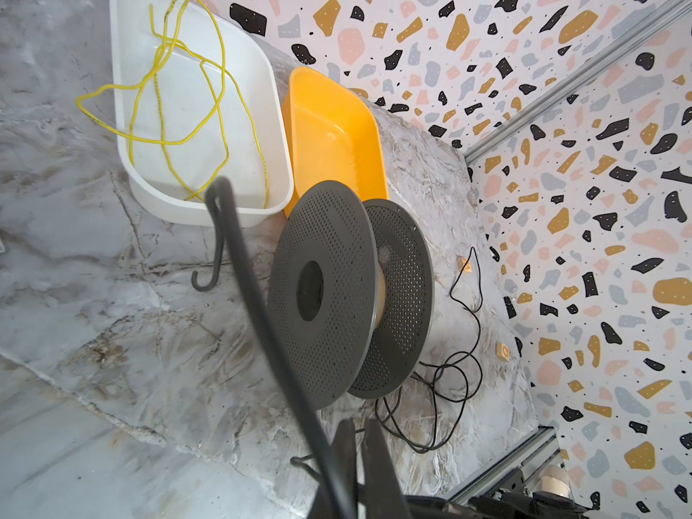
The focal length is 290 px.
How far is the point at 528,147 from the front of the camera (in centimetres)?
77.1

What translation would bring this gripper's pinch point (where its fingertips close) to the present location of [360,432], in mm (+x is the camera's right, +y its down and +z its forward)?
(14, 157, 279)

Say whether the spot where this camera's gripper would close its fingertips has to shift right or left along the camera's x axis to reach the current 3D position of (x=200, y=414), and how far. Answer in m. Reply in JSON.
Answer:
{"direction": "left", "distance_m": 0.145}

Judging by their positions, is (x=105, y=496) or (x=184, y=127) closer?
(x=105, y=496)

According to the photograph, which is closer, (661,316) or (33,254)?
(33,254)

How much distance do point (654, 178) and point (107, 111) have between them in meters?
0.93

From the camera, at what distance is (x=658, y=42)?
584 mm

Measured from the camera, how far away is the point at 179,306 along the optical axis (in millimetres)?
306

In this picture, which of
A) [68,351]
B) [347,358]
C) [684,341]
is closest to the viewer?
[347,358]

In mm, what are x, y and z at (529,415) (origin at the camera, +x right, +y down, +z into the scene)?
(424, 335, 629)

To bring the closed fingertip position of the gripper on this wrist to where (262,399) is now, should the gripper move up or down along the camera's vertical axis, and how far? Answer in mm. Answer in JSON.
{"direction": "down", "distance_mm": 89}

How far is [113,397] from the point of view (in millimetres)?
255

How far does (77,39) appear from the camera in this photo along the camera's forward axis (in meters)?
0.34

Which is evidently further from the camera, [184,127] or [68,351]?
[184,127]

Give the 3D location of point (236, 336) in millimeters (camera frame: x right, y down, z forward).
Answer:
(-120, 80, 327)

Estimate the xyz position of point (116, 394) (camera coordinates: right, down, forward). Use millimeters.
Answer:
(-196, 108, 257)

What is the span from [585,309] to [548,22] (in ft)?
1.89

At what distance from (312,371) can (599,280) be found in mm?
724

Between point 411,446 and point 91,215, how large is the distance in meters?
0.45

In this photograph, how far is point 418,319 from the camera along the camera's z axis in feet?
0.81

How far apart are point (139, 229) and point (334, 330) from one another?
228 mm

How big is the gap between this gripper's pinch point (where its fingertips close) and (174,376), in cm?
26.0

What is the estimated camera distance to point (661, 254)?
562 mm

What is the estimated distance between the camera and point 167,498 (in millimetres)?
252

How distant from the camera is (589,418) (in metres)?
0.63

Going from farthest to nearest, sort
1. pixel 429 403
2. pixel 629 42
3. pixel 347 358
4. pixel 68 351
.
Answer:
1. pixel 629 42
2. pixel 429 403
3. pixel 68 351
4. pixel 347 358

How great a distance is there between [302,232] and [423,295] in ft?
0.44
